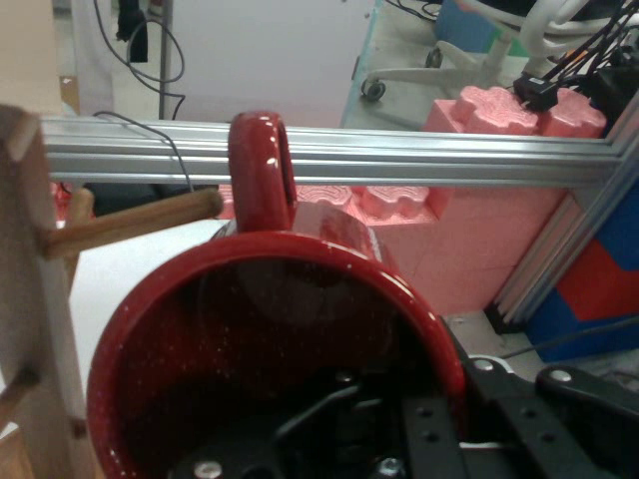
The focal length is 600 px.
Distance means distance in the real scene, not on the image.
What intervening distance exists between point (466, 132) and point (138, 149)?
0.558 m

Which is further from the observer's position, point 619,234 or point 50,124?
point 619,234

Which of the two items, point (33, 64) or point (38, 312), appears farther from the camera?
point (33, 64)

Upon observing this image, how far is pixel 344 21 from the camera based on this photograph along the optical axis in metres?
0.953

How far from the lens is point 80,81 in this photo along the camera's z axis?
2.869 ft

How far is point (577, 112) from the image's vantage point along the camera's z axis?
108.1 cm

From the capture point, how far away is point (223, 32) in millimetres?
909

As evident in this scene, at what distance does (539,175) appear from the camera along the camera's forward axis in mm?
984

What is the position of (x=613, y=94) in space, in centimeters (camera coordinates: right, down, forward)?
(51.4, -25.4, 107.0)

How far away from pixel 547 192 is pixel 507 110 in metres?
0.187

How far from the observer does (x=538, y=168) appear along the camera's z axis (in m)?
0.971

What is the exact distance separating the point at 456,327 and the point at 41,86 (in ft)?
3.209

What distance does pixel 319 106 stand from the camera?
3.456ft

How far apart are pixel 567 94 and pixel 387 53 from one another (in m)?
1.326

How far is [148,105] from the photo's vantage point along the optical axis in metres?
1.792

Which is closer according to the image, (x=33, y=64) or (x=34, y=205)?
(x=34, y=205)

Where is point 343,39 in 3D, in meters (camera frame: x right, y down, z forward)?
(0.038, -0.321, 0.973)

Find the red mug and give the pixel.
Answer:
[291,349]
